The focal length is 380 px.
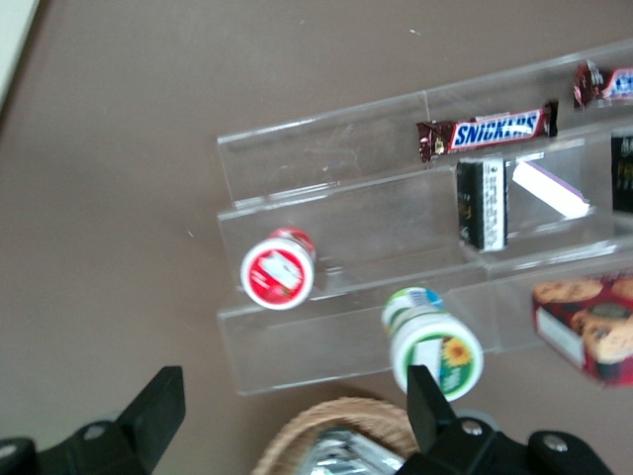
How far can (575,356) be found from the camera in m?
0.26

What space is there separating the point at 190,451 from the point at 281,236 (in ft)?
1.23

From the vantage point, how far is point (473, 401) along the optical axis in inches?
19.38

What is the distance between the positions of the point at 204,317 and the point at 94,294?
0.476ft

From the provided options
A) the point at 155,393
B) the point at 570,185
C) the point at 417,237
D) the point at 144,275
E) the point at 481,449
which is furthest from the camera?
the point at 144,275

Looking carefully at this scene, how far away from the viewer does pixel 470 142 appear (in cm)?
39.2

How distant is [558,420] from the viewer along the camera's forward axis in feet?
1.62

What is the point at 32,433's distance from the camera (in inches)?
20.65

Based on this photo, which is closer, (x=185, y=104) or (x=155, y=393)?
(x=155, y=393)

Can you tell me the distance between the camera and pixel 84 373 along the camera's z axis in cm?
50.7

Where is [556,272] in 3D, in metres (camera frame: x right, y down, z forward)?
(0.193, 0.029, 0.311)

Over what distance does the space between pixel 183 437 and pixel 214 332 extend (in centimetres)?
16.2

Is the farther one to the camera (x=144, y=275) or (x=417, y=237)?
(x=144, y=275)

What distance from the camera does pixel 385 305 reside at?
1.069ft

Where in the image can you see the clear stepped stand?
(325, 199)

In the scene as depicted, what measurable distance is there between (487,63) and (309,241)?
28.5cm

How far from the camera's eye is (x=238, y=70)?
433mm

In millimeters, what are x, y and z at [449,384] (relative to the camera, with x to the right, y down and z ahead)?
(81, 92, 239)
